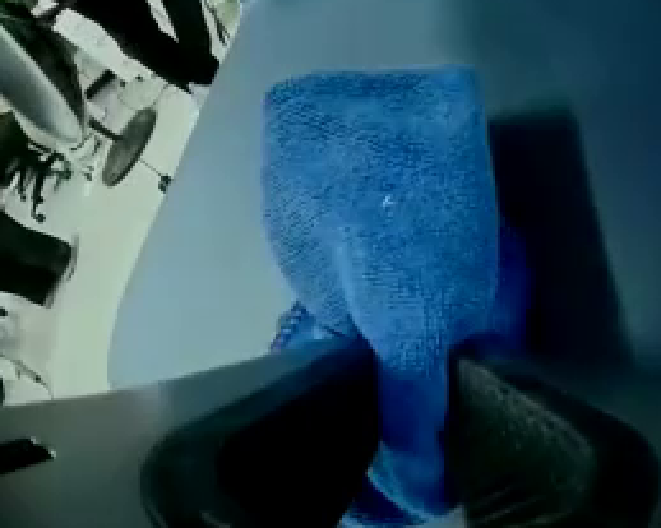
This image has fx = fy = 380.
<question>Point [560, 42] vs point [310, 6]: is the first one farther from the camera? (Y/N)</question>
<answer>N.</answer>
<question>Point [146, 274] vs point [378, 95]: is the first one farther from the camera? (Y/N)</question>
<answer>Y.</answer>
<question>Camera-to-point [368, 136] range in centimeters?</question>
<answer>Around 10 cm.</answer>
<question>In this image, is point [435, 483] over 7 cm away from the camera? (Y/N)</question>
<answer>Y.</answer>
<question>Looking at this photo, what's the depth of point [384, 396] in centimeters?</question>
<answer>Around 11 cm.</answer>
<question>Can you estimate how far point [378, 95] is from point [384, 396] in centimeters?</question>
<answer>Around 9 cm.</answer>
